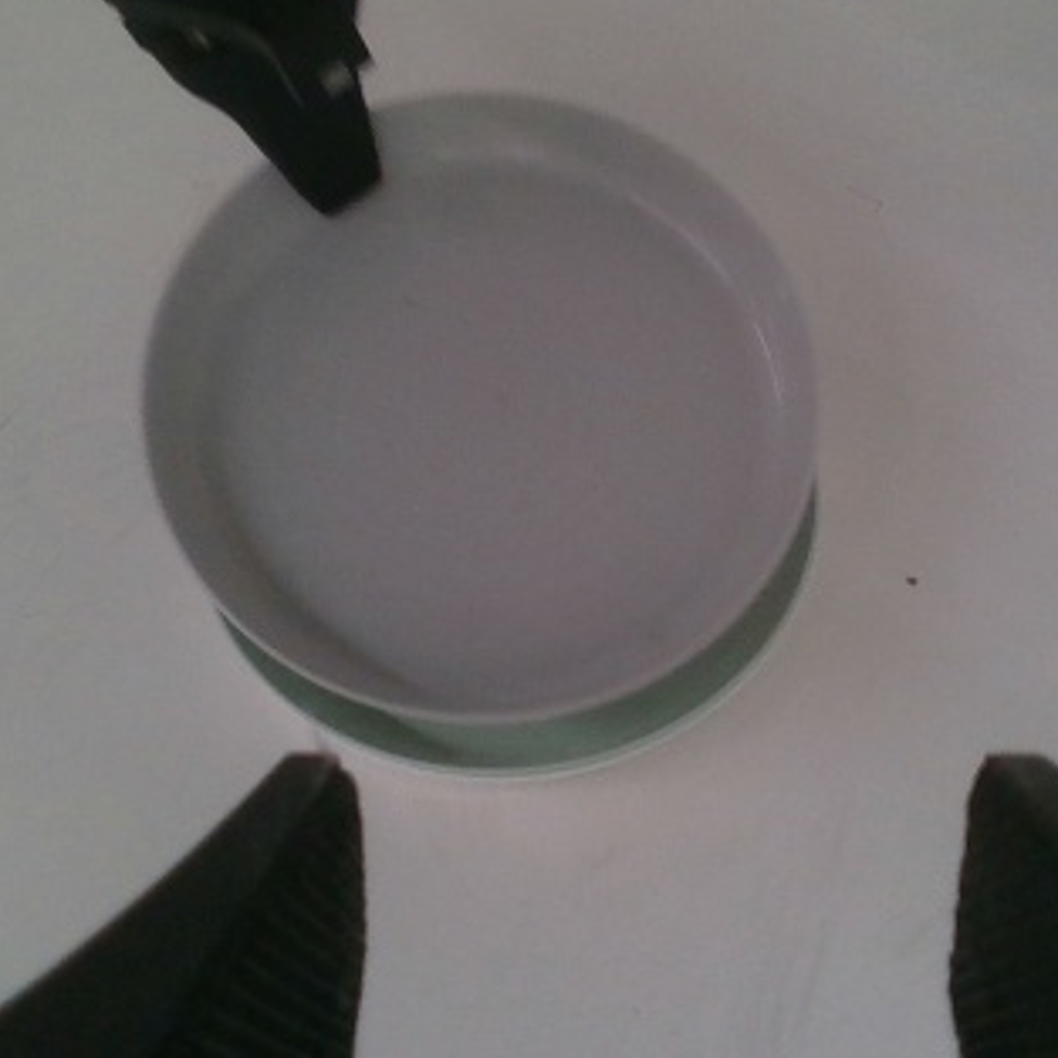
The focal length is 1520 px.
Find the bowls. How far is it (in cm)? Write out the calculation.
Location: (485, 451)
Edge pixels: (207, 590), (785, 273)
Size in the image = sqrt((785 - 207)^2 + (590 - 273)^2) = 659 px
Physical size ≈ 19.5 cm
Distance = focal length * physical size / size in the image = 1520 * 19.5 / 659 = 45.0 cm
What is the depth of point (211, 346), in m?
0.47
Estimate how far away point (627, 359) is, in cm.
48.0
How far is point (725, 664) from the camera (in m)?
0.43
